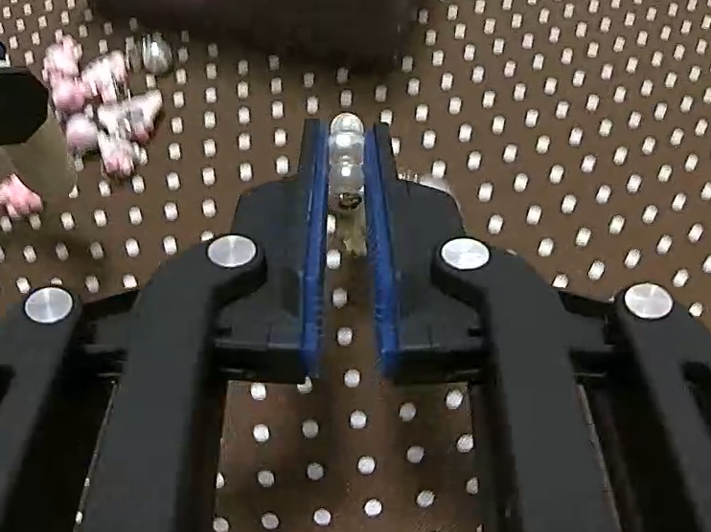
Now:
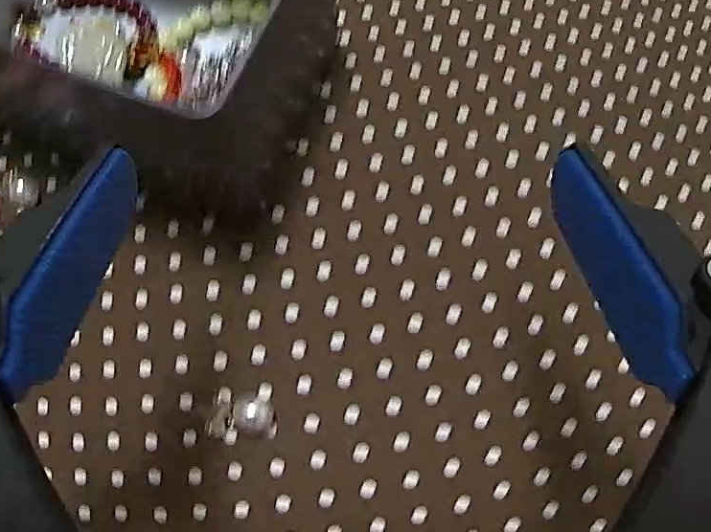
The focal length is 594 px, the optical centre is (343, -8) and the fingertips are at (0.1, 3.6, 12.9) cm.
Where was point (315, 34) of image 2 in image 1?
out of view
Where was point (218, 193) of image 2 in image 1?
[353, 50]
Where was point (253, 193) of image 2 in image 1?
[387, 46]
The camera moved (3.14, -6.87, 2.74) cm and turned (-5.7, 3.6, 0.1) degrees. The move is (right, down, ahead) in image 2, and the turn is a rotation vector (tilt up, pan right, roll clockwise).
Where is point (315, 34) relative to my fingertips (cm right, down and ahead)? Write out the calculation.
In image 1: out of view, so can't triangulate
Depth by eye ≈ 20.0 cm
Right of the camera = (x − centre x) × depth ÷ focal length = (315 − 343) × 20.0 ÷ 594 = -0.9 cm
Down from the camera = (y − centre y) × depth ÷ focal length = (34 − (-8)) × 20.0 ÷ 594 = 1.4 cm
From the fingertips = (right, down, depth) − fingertips = (-0.9, 1.4, 20.0) − (0.1, 3.6, 12.9) = (-1.0, -2.2, 7.1) cm
Between the fingers? no
